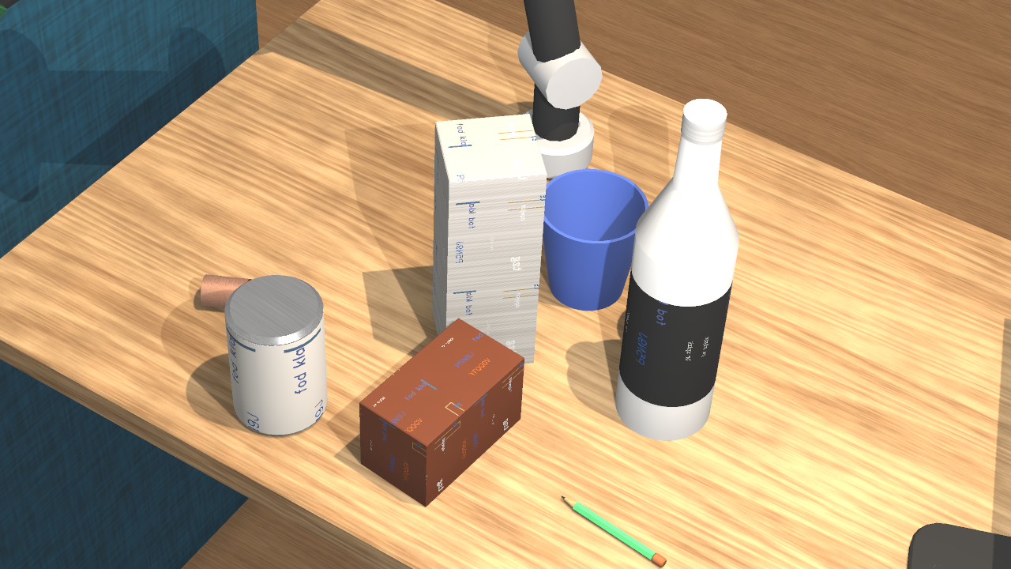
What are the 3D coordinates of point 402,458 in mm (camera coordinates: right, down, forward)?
(-77, 130, 1386)

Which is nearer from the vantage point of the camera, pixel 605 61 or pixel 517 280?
pixel 517 280

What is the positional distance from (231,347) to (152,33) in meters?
0.601

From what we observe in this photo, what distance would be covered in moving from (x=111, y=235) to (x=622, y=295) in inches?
17.40

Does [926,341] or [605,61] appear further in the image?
[605,61]

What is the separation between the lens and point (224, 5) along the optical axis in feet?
6.519

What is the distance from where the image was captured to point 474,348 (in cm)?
142.4

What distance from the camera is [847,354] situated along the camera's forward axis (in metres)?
1.534

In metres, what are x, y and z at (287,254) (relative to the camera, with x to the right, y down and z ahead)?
(-0.186, -0.025, 1.593)

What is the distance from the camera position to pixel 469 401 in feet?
4.544

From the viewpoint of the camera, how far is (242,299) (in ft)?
4.589

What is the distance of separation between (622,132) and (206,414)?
49.7 centimetres

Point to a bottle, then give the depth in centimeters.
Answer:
[679,289], 134.3 centimeters

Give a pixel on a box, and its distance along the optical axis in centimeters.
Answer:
[489,227], 139.9 centimeters

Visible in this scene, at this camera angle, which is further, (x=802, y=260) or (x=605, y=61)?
(x=605, y=61)

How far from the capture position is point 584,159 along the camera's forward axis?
167.2 cm

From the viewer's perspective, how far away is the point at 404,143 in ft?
5.589

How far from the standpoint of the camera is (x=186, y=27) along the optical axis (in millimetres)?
1942

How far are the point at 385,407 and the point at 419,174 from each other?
1.155 feet
